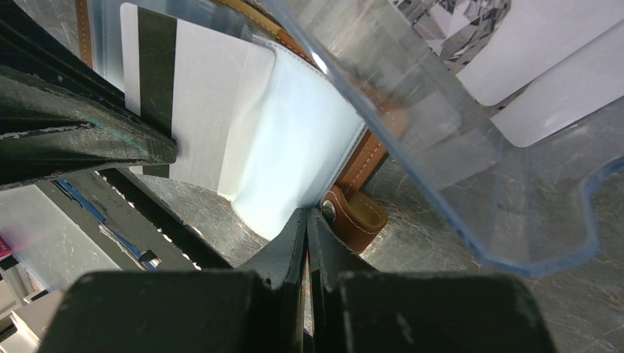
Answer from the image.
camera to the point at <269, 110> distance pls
13.2 centimeters
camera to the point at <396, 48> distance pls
8.6 centimeters
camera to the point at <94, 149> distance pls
13.6 centimeters
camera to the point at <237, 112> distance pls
13.7 centimeters
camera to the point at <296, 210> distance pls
13.8 centimeters
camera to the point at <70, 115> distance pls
12.3 centimeters
